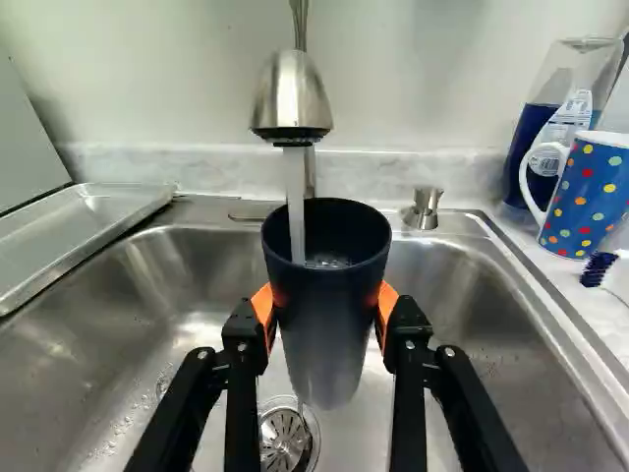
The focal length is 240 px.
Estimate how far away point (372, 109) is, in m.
0.394
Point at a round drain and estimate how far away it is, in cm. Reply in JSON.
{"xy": [286, 437], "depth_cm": 32.7}
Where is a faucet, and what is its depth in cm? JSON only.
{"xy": [292, 92], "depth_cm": 13.2}
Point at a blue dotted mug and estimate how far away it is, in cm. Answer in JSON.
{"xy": [590, 196], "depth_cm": 25.9}
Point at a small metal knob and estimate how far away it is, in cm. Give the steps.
Location: (425, 208)
Endpoints: (417, 228), (424, 186)
Span in pixels = √((424 − 417)² + (228 − 186)²) = 43 px
Physical span ≈ 6.5 cm
Depth = focal length × physical span / span in pixels = 240 × 6.5 / 43 = 36.3 cm
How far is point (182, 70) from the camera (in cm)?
38.9
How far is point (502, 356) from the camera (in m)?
0.275
